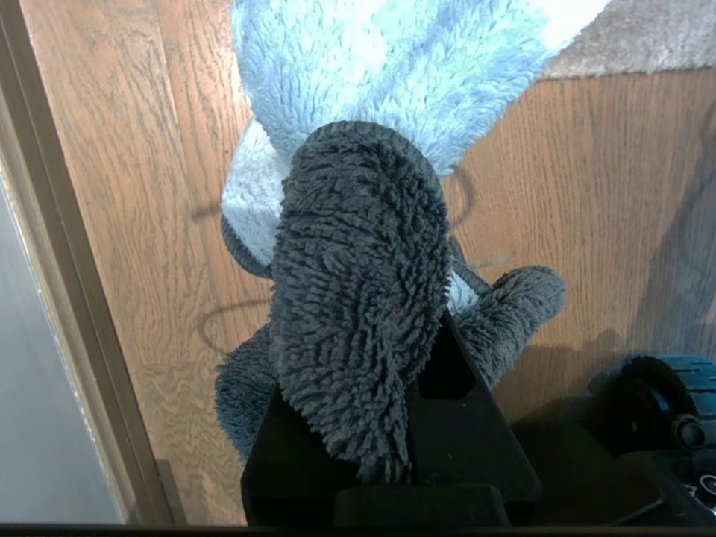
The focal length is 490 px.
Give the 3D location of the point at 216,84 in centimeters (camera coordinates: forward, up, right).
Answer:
(43.1, 16.5, -12.7)

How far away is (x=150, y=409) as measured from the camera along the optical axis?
22.31 inches

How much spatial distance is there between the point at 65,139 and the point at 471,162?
1.258 feet

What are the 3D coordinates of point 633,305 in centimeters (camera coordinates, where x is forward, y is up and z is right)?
(53.7, -4.0, 29.0)

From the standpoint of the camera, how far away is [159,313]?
51.8cm

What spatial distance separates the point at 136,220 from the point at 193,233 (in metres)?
0.058

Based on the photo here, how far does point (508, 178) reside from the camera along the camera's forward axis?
478mm

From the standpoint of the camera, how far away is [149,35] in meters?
0.412

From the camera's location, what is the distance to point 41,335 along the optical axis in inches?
16.66

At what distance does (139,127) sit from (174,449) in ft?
1.275

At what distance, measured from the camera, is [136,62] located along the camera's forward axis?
419 millimetres

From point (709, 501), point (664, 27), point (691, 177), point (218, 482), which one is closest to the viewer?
point (709, 501)

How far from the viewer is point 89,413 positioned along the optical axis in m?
0.481

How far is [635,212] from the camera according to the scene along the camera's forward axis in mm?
496

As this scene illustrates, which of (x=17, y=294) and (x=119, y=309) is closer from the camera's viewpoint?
(x=17, y=294)

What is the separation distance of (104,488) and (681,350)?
65.2 centimetres

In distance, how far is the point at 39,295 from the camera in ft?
1.385

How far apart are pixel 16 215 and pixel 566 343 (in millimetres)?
557

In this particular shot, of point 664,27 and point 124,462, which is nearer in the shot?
point 664,27

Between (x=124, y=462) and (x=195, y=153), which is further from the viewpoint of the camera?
(x=124, y=462)

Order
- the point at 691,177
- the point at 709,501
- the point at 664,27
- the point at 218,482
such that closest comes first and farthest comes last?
the point at 709,501 < the point at 664,27 < the point at 691,177 < the point at 218,482

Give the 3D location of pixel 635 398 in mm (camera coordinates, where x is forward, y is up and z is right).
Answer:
(512, -132, 280)

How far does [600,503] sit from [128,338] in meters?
0.475
